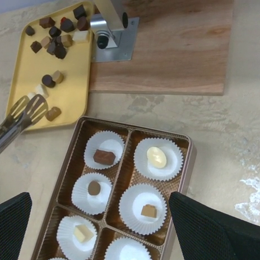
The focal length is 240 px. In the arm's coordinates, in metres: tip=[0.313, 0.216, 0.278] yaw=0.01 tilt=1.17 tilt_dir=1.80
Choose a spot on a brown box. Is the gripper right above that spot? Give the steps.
Brown box: at (190, 161)
Where the gripper would land: (181, 216)
Offset right in the picture ≈ 0.028 m
Offset up in the picture ≈ 0.073 m
Picture right, in the arm's axes = (cos(yaw), sin(yaw)) = (cos(0.01), sin(0.01)) = (1.000, 0.010)
Picture up, in the arm's axes = (-sin(yaw), cos(yaw)) = (-0.010, 1.000)
Move = offset right * picture right + offset up * picture up = 0.028 * (1.000, 0.010) + 0.073 * (-0.010, 1.000) = (0.027, 0.073) m
Goal = tip + move = (0.313, 0.216) + (0.027, 0.073) = (0.340, 0.289) m
Distance to move = sqrt(0.027^2 + 0.073^2) = 0.078 m
Lined up (within 0.02 m)? 0.078 >= 0.02, so no
